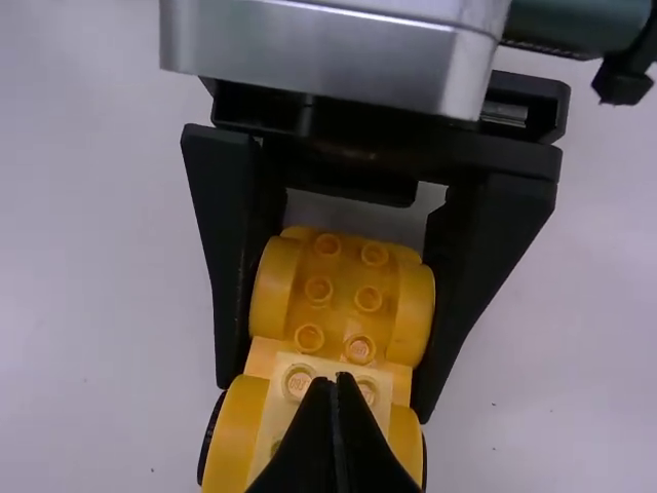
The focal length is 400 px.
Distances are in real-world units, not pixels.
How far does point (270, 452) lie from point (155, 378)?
6.1 cm

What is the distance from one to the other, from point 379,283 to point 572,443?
3.64 inches

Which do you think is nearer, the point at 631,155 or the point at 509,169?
the point at 509,169

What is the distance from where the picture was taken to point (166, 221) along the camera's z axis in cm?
16.4

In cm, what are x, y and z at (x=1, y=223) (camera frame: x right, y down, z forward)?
(-13.1, -1.1, 15.9)

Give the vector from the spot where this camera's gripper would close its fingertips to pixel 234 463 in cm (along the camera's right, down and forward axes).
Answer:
(-2.3, 1.6, 0.1)

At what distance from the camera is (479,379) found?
0.145 metres

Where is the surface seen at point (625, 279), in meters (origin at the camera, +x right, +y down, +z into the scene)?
(0.124, 0.012, 0.167)

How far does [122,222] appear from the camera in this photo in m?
0.163

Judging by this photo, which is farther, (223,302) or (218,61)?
(223,302)

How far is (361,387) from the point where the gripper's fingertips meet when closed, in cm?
1.3

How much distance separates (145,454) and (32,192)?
11.7cm

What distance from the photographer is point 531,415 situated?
140 millimetres

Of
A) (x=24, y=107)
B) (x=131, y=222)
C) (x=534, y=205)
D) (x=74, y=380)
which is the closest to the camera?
(x=534, y=205)

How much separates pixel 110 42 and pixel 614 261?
0.871 feet

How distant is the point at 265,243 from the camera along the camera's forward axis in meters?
0.117

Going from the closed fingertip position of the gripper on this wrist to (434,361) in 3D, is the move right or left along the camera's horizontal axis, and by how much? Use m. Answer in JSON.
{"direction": "right", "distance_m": 0.028}

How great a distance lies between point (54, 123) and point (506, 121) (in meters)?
0.191

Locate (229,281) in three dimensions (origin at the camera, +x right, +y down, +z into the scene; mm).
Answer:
(-28, 8, 111)

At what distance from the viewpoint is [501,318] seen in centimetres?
15.5

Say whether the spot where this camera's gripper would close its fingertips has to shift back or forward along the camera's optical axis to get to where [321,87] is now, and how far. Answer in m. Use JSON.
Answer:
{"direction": "back", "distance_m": 0.030}

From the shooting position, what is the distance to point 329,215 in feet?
0.561

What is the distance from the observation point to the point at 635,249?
17.4 cm

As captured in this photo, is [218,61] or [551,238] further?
[551,238]

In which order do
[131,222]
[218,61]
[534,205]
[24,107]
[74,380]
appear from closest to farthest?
[218,61]
[534,205]
[74,380]
[131,222]
[24,107]

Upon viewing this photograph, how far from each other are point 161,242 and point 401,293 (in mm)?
101

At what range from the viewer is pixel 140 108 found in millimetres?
190
